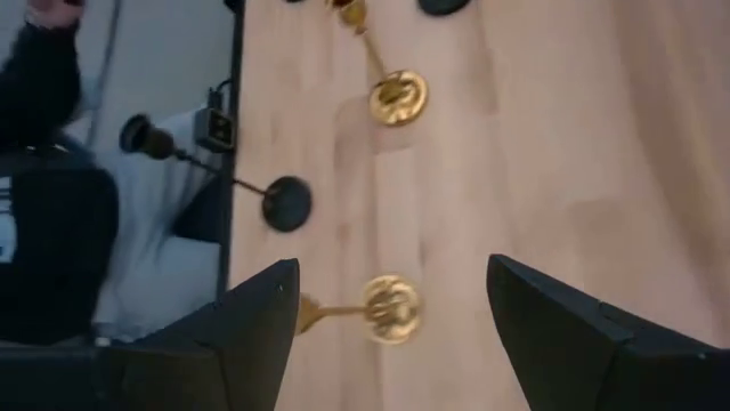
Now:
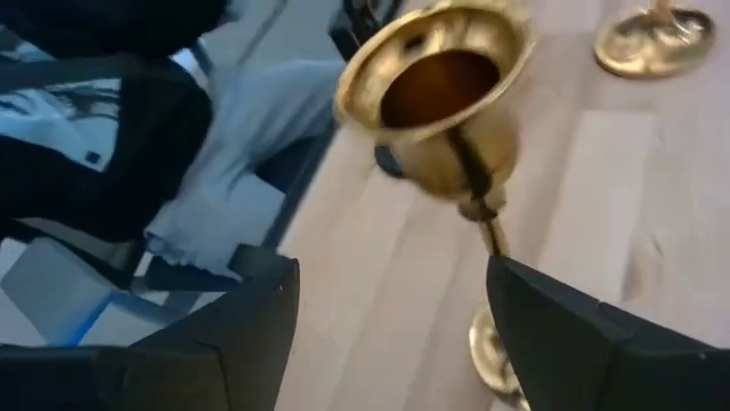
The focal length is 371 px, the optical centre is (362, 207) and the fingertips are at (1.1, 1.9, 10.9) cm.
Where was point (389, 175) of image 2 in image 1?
[280, 230]
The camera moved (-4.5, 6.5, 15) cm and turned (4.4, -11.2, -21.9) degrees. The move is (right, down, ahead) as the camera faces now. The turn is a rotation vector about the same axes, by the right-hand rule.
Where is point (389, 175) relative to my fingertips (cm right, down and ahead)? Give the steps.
In image 1: (280, 230)
Lens distortion: small
Without the rotation = (280, 230) rotated by (-4.4, 11.2, 21.9) degrees = (344, 239)
Parallax in y = 239 - 175 = 64 px
Pixels from centre = 239 - 207 = 32 px
Depth = (focal length * move down - pixels from centre * move ahead) / parallax = (371 * 6.5 - 32 * 15) / 64 = (2411.5 - 480) / 64 = 1931.5 / 64 = 30.2 cm
Right of the camera = (x - centre x) * depth / focal length = (389 - 362) * 30.2 / 371 = 2.2 cm
Down from the camera = (y - centre y) * depth / focal length = (175 - 207) * 30.2 / 371 = -2.6 cm
From the fingertips = (right, down, depth) - fingertips = (2.2, -2.6, 30.2) - (1.1, 1.9, 10.9) = (1.1, -4.5, 19.3) cm
Is that point where the fingertips would close? no
